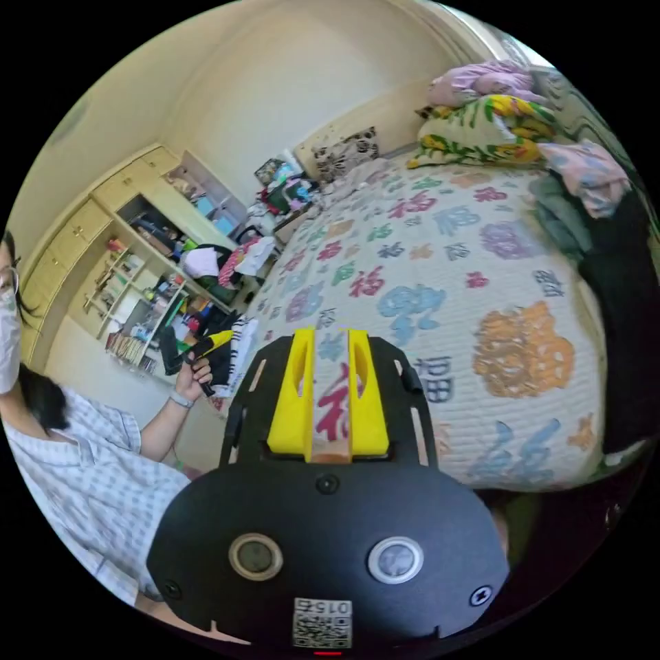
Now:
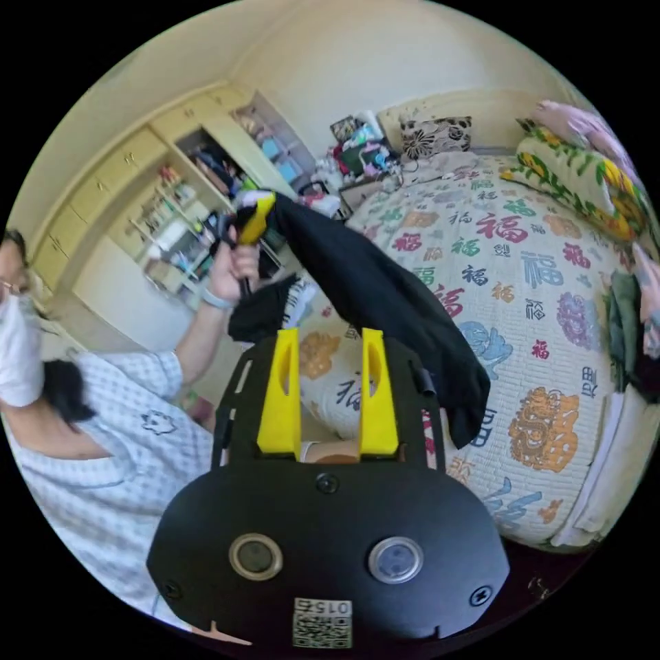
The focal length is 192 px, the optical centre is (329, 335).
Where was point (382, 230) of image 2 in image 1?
[309, 250]
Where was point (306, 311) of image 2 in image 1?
[252, 342]
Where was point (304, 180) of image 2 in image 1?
[240, 229]
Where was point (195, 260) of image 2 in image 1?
[153, 328]
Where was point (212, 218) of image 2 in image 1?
[162, 285]
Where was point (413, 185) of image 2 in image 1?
[333, 205]
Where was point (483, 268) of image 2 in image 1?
[398, 242]
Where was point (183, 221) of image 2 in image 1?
[135, 292]
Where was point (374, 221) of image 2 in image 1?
[302, 245]
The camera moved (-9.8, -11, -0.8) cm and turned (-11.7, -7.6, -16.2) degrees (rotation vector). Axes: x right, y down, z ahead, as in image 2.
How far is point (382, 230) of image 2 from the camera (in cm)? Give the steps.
Same point in image 1: (309, 250)
Lens distortion: too large to triangulate
Depth by eye ≈ 85.5 cm
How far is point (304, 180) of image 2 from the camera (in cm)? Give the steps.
Same point in image 1: (240, 229)
Lens distortion: too large to triangulate
Depth by eye ≈ 231.0 cm
